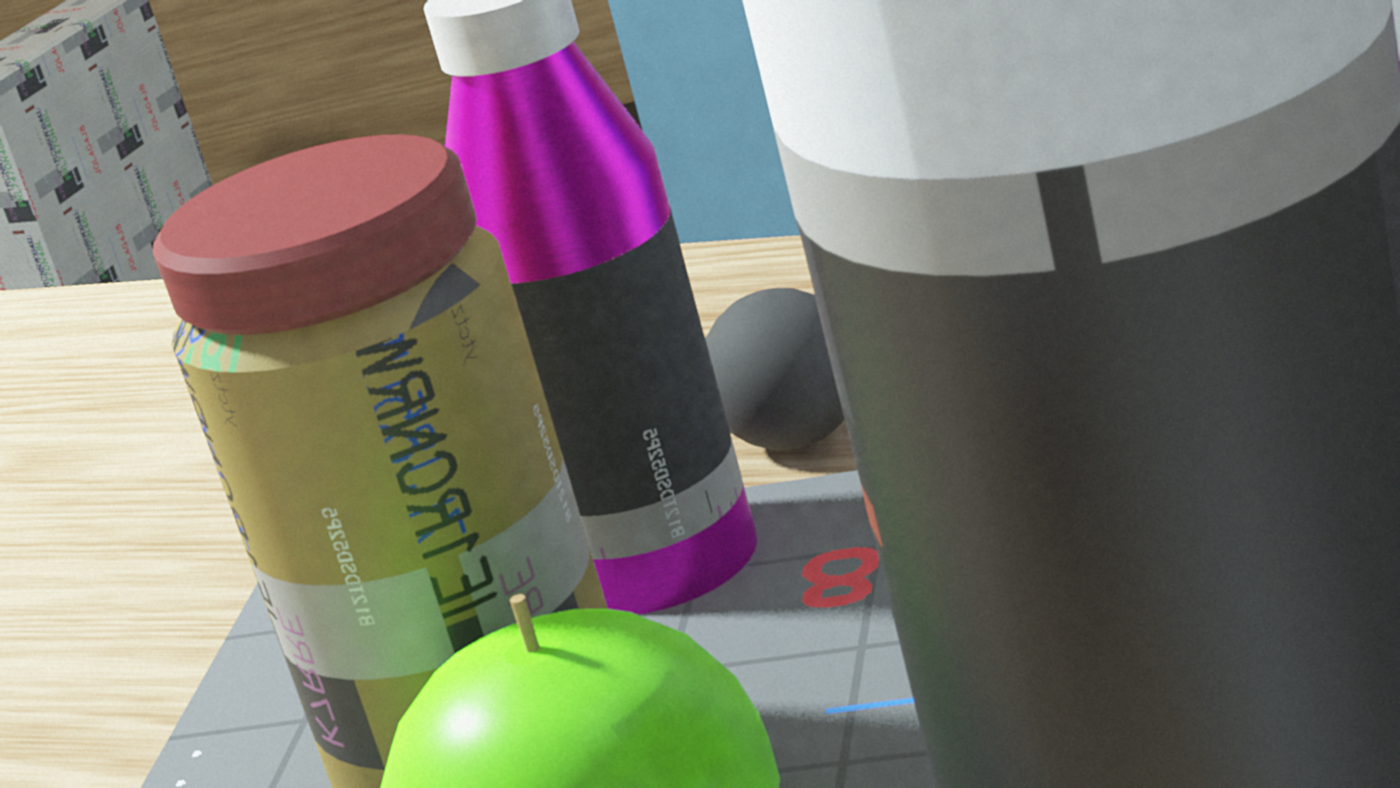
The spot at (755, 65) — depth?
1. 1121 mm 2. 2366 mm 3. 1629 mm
2
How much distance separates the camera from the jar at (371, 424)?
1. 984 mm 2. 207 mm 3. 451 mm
3
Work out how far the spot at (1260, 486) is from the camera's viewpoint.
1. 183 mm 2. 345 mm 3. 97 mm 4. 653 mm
2
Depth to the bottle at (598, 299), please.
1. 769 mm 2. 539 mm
2
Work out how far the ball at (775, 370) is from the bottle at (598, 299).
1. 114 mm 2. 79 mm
2
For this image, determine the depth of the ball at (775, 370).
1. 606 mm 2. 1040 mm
1
